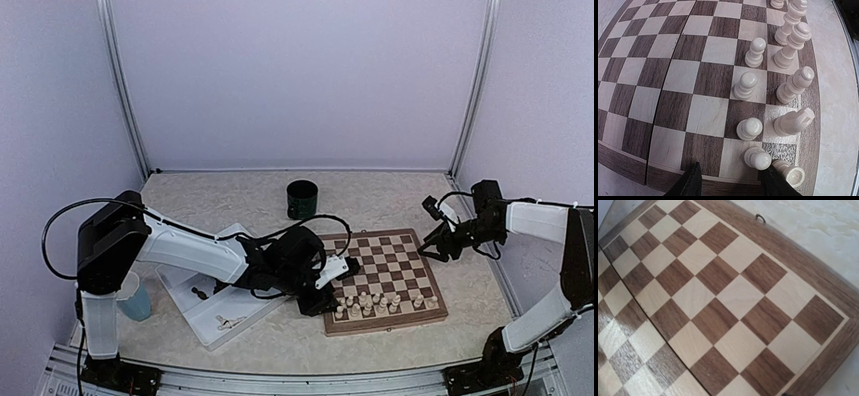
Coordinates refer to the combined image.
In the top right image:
Of pixel (650, 8) and the knight @ (793, 121), the one with the larger depth is pixel (650, 8).
Seen from the camera, the cream pawn @ (757, 158) lies at a depth of 80 mm.
Going straight from the knight @ (793, 121) to the bishop @ (795, 85) covers 26 mm.
The picture puts the bishop @ (795, 85) at a depth of 88 mm.
Comparing how far pixel (831, 38) and pixel (743, 131) are from the camera, the nearer is pixel (743, 131).
Weighing pixel (754, 64) against the cream rook @ (789, 175) for camera distance, the nearer is the cream rook @ (789, 175).
